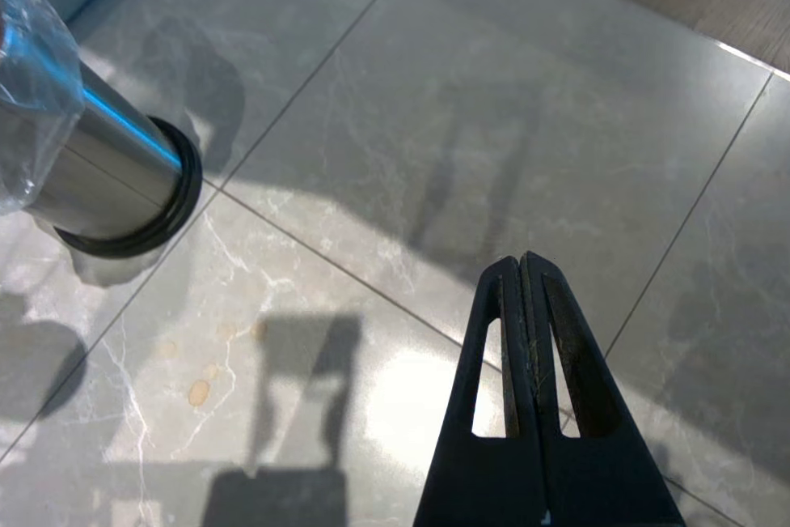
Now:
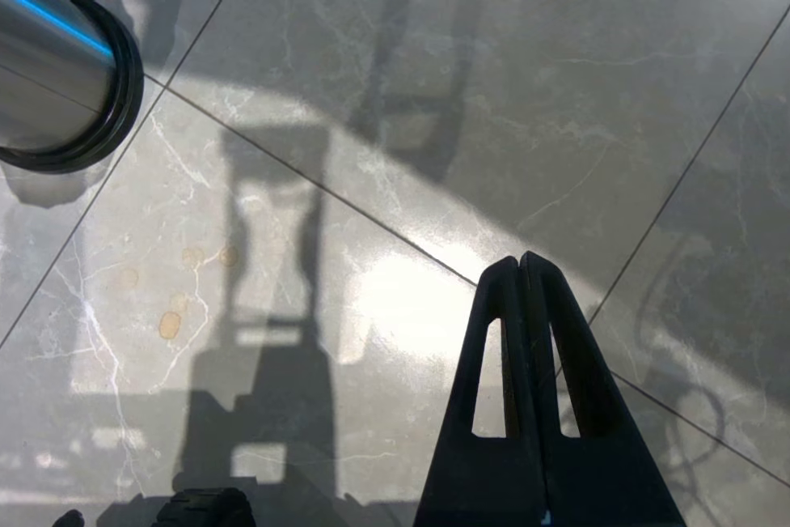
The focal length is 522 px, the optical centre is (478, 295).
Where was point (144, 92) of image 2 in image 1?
[201, 193]
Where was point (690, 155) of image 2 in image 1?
[666, 246]
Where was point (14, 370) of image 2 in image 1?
[49, 434]
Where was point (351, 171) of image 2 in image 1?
[372, 258]
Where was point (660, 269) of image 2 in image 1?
[645, 343]
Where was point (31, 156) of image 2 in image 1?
[97, 244]
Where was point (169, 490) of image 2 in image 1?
out of view
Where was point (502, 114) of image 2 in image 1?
[503, 212]
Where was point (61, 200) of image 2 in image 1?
[117, 281]
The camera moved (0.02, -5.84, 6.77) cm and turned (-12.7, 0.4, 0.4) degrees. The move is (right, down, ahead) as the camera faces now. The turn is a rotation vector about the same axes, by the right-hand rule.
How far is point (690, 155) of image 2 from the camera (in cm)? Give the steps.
Match in image 1: (666, 246)
Lens distortion: small
Corrected for the turn = (666, 246) rotated by (12.7, -0.4, -0.4) degrees = (670, 124)
Shift in y = 124 - 155 = -31 px
Pixels from centre = 124 - 295 = -171 px
Depth = (focal length · move down - pixels from centre · move ahead) / shift = (522 · (-5.84) - (-171) · 6.77) / (-31) = (-3048.48 - (-1157.67)) / (-31) = -1890.81 / (-31) = 61.0 cm
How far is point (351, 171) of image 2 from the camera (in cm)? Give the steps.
Match in image 1: (372, 258)
Lens distortion: small
Corrected for the turn = (372, 258) rotated by (12.7, -0.4, -0.4) degrees = (363, 139)
Shift in y = 139 - 171 = -32 px
Pixels from centre = 139 - 295 = -156 px
Depth = (focal length · move down - pixels from centre · move ahead) / shift = (522 · (-5.84) - (-156) · 6.77) / (-32) = (-3048.48 - (-1056.12)) / (-32) = -1992.36 / (-32) = 62.3 cm
